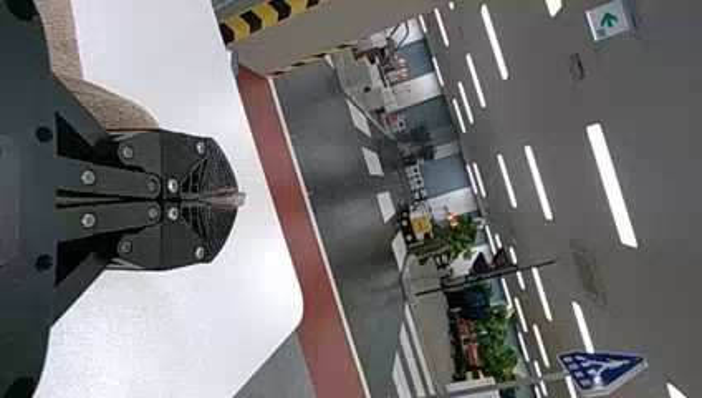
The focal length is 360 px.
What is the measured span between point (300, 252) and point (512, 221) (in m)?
7.800

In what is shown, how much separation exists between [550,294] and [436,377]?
3.036 meters

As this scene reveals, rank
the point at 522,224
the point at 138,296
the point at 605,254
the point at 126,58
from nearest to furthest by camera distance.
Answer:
the point at 138,296 → the point at 126,58 → the point at 605,254 → the point at 522,224

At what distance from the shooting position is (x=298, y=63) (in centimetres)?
281.5

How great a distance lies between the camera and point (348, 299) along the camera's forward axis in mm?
3319

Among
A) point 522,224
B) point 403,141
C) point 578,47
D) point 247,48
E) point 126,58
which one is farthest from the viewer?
point 403,141

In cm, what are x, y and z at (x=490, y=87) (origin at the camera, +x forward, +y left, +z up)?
(723.9, -271.6, 223.0)

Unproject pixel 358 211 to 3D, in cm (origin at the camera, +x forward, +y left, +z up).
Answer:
(484.2, -2.6, -18.7)

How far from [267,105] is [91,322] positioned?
2831 mm

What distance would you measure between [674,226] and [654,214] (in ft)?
0.756

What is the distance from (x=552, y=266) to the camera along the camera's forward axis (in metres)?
6.609

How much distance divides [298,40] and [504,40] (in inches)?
168.13

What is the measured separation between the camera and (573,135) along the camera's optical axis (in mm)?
4072

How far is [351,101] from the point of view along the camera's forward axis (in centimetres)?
731.5

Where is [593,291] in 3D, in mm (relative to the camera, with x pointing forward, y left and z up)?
(4864, -3236, -1276)

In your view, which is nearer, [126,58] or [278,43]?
[126,58]

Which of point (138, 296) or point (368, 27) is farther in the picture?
point (368, 27)

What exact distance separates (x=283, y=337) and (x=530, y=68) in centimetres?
531.1

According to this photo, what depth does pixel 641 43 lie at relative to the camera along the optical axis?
8.261 feet

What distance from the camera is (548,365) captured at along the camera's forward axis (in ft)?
31.306

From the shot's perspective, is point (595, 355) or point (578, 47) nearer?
point (595, 355)

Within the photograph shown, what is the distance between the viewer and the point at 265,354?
378 millimetres

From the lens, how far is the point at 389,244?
21.256 ft
